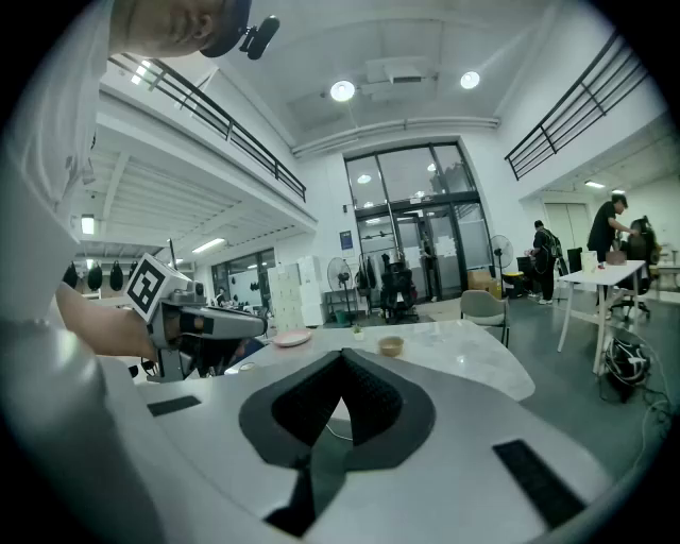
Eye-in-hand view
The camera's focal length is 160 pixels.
From the viewpoint of this photo, the spot at pixel (284, 256) is 14.2 feet away.
In this image, the depth of the spot at pixel (361, 172) is roughly 13.8 feet.
Seen from the camera, the spot at pixel (193, 238) lies at a depth of 9.3 feet.
From the viewpoint of this photo, the spot at pixel (262, 236) is 14.4 feet away.
The spot at pixel (273, 257) is at a depth of 15.3 feet.
The camera's distance to the spot at pixel (286, 308) comes out to 12.7 feet.
The spot at pixel (396, 255) appears at a camera distance of 12.1 feet.
